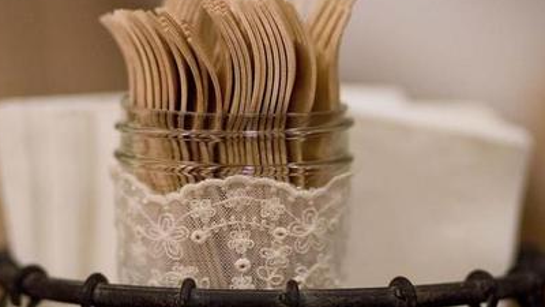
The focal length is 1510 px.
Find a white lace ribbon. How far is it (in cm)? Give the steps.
Location: (232, 234)
Edges: (117, 231), (344, 234)
Size in the image = √((344 − 117)² + (234 − 231)²) = 227 px
Real size ≈ 8.2 cm
Distance from the camera = focal length × real size ÷ size in the image = 1510 × 8.2 ÷ 227 = 54.5 cm
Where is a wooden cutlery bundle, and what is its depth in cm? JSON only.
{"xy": [229, 198], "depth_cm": 54.0}
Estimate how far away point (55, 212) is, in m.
0.658
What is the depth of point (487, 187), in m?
0.636
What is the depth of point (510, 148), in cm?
63.1
